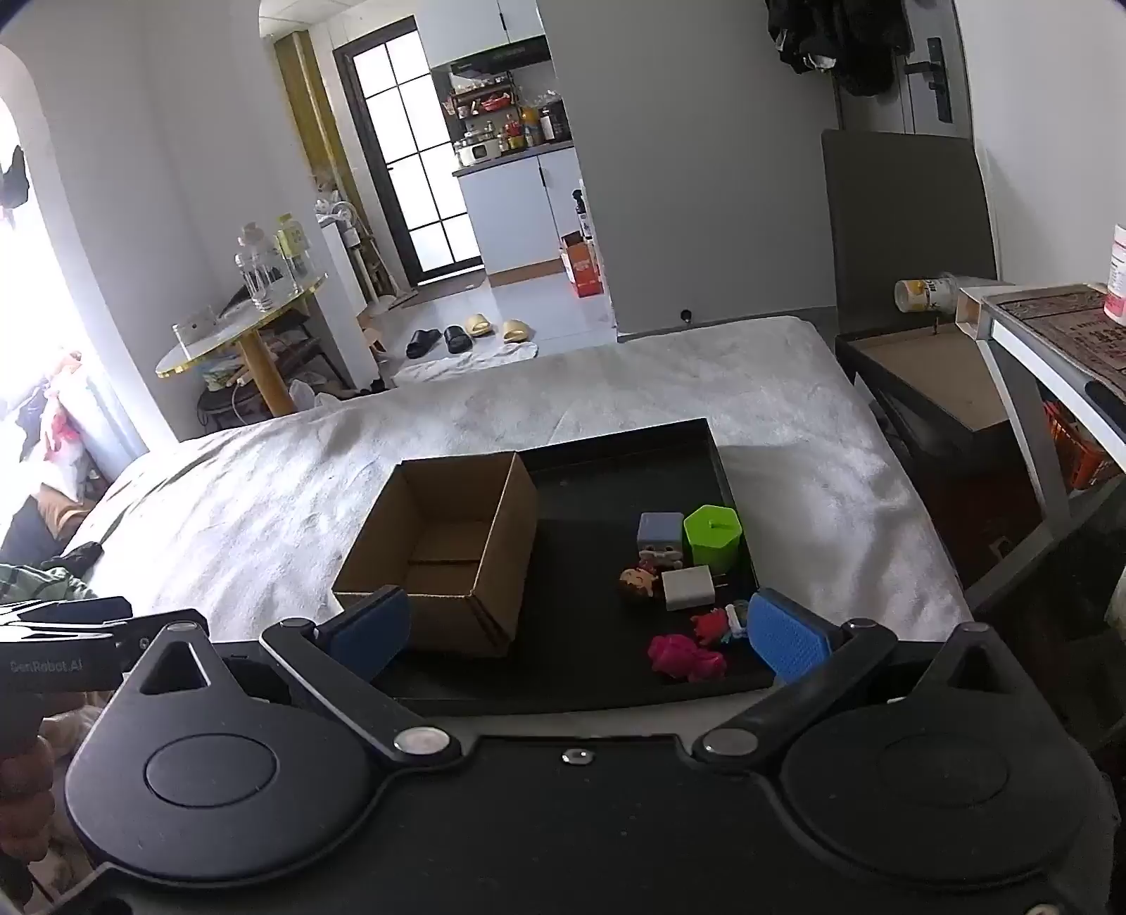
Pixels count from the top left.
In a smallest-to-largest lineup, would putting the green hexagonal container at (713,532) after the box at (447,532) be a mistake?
yes
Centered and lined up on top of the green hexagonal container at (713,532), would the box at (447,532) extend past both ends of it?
yes
